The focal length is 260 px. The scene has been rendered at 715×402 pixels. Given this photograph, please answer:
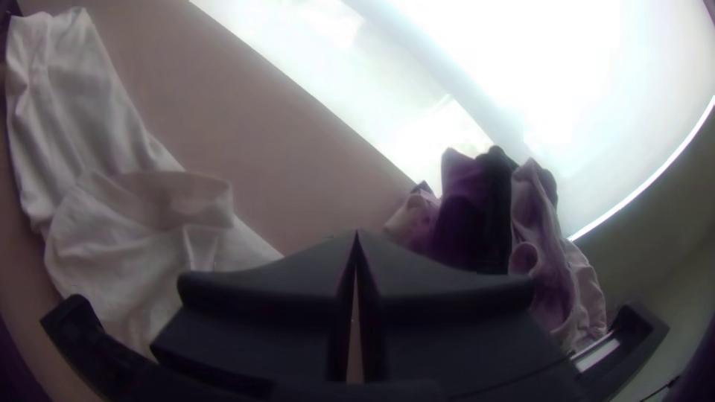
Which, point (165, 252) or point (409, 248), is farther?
point (409, 248)

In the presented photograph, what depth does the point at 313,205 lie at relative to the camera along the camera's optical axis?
0.294m

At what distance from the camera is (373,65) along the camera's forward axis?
1.581 ft

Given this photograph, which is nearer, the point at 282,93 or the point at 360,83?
the point at 282,93

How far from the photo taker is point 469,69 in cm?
44.0

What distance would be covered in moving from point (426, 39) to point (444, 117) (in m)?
0.167

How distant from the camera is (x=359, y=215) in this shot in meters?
0.331

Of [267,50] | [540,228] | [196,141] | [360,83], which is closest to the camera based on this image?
[540,228]

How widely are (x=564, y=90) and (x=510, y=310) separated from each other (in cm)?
57.1

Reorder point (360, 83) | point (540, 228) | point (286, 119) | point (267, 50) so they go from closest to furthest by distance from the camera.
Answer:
point (540, 228) < point (286, 119) < point (267, 50) < point (360, 83)

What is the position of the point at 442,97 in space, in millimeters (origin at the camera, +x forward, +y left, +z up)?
(484, -170, 149)

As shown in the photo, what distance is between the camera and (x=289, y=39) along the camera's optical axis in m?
0.475

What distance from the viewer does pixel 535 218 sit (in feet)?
0.624

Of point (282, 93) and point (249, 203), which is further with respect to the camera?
point (282, 93)

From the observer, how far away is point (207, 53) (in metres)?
0.317

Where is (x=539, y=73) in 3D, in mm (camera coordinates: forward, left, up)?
(394, -366, 197)

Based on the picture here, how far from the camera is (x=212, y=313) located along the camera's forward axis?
3.7 cm

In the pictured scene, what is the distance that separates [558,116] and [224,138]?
618 mm

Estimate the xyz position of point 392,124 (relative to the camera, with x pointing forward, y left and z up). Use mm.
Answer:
(523, -70, 95)

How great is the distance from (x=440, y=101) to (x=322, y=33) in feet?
0.917

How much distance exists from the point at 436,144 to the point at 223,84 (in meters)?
0.434

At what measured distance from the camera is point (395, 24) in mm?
428

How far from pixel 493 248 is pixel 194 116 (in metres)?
0.347
